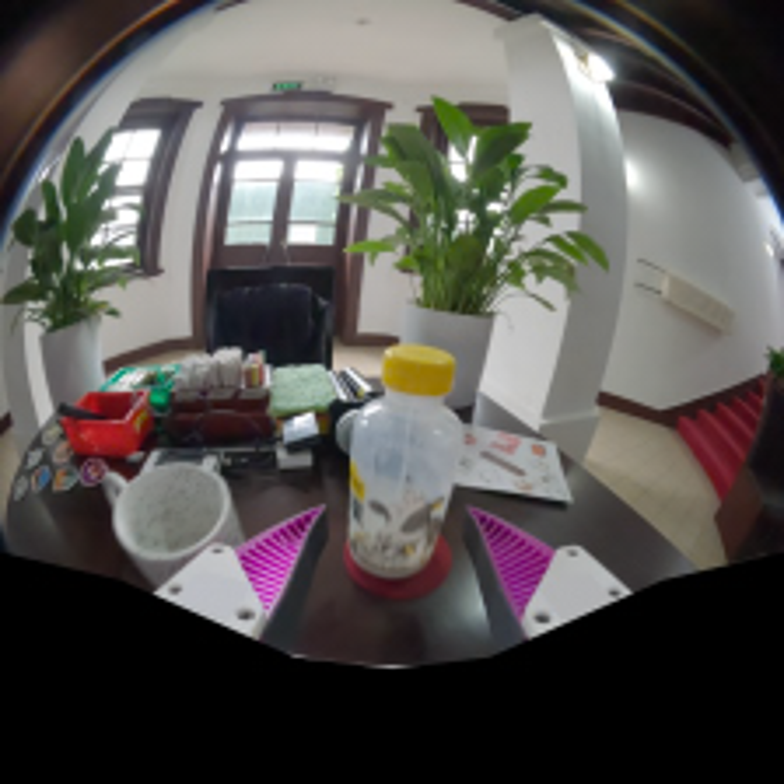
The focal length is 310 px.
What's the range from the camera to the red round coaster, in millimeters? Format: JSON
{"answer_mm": 212}
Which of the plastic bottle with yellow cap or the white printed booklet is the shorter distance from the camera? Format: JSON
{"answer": "plastic bottle with yellow cap"}
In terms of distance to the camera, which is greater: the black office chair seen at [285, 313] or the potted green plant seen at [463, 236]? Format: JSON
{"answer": "black office chair"}
